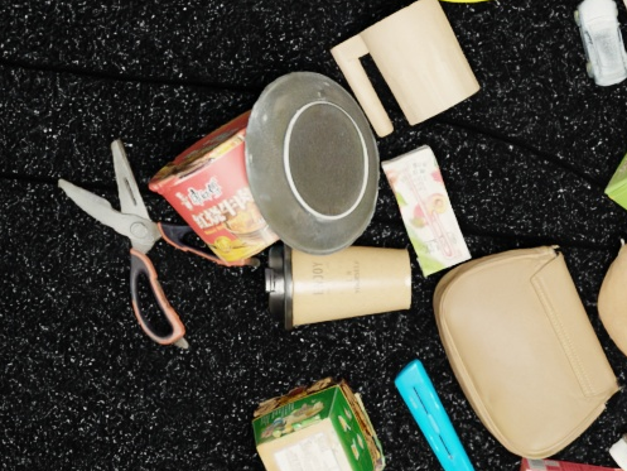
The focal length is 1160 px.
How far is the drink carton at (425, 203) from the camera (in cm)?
117.0
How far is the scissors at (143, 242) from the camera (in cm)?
118.5
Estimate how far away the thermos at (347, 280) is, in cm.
115.8
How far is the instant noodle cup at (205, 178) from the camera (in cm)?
112.7
